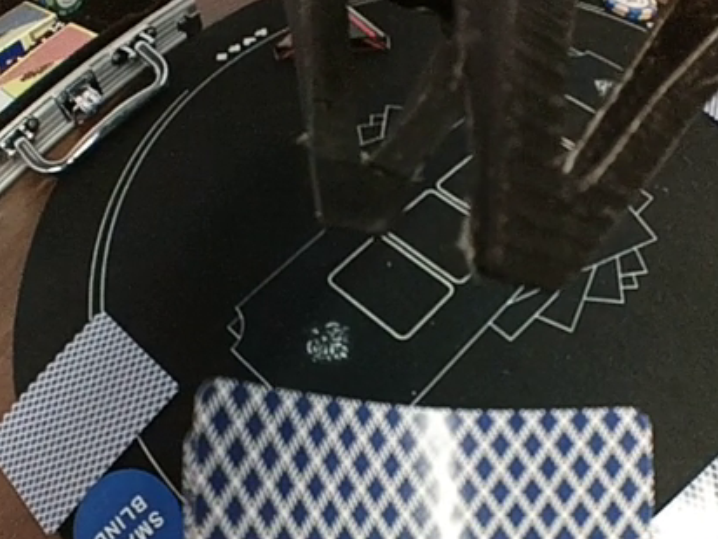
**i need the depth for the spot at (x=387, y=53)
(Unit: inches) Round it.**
13 inches.

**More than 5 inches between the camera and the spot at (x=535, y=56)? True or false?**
False.

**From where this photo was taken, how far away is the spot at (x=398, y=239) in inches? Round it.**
10 inches.

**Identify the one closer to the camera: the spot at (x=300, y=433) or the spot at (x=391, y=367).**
The spot at (x=300, y=433).

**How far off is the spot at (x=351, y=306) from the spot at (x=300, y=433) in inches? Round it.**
7 inches.

